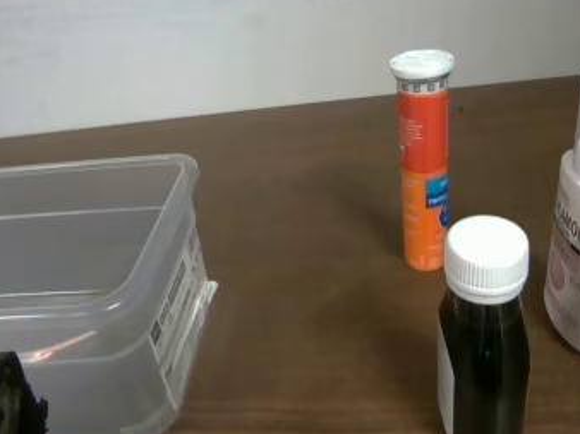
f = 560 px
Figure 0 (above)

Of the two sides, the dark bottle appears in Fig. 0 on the right.
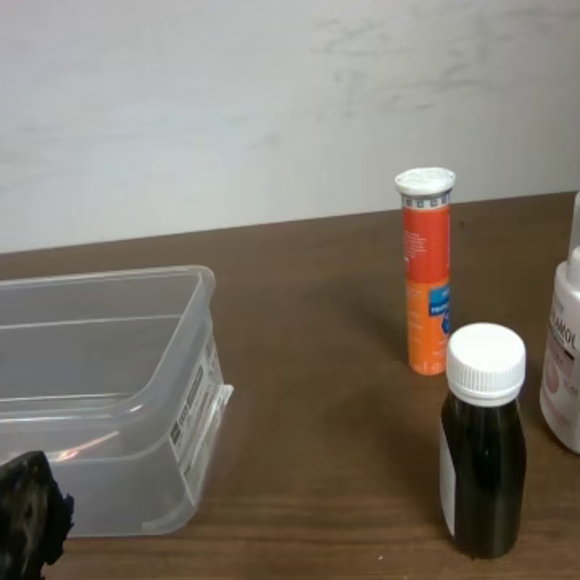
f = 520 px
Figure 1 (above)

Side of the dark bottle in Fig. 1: right.
